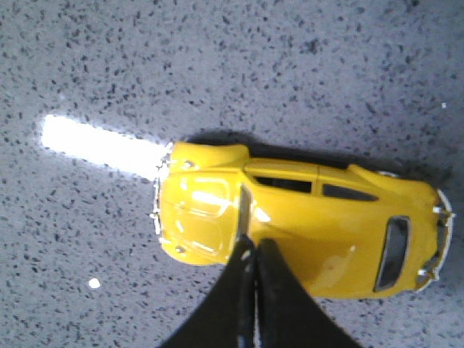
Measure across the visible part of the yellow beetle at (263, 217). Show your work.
Actual size ≈ 10.5 cm
Endpoints: (154, 198), (447, 250)
Size in pixels = √((447 − 154)² + (250 − 198)²) = 298 px
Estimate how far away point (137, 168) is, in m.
0.168
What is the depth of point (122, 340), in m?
0.187
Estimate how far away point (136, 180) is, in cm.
17.0
